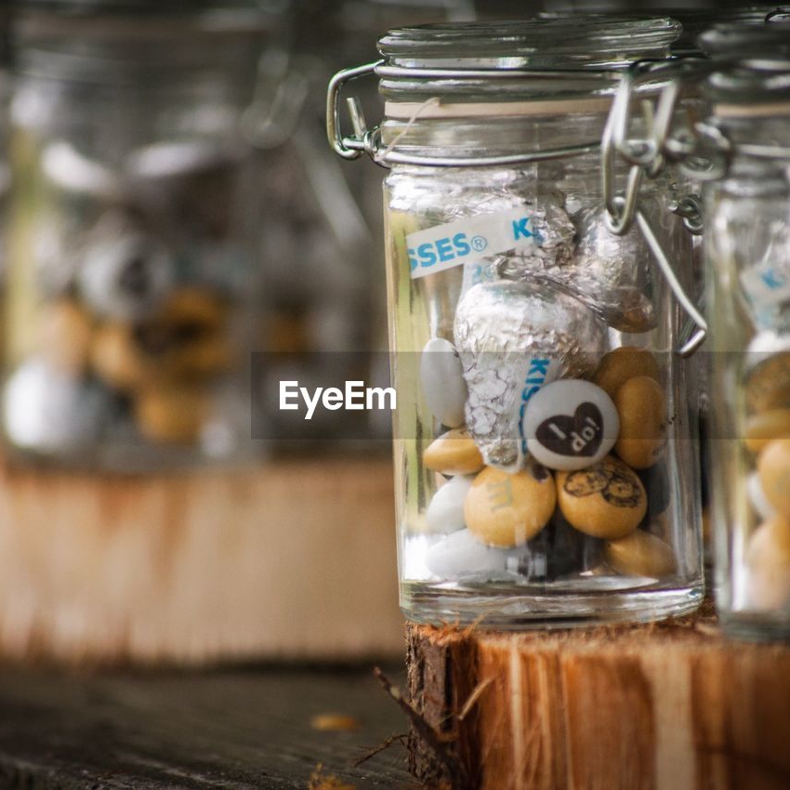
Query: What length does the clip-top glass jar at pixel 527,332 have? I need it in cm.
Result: About 8.5 centimeters
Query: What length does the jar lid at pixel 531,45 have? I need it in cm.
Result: About 4.2 centimeters
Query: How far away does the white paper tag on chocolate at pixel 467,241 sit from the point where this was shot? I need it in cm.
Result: About 31.2 centimeters
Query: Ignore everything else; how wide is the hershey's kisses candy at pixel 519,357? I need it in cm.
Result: About 2.5 centimeters
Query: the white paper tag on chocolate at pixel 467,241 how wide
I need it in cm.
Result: About 0.6 centimeters
